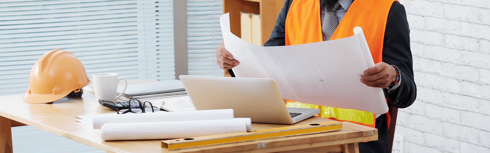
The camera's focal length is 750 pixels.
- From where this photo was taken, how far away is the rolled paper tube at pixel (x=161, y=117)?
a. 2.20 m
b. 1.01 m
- a
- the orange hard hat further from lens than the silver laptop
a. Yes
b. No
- a
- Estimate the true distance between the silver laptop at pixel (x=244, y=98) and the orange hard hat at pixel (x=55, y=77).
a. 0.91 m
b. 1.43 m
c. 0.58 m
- a
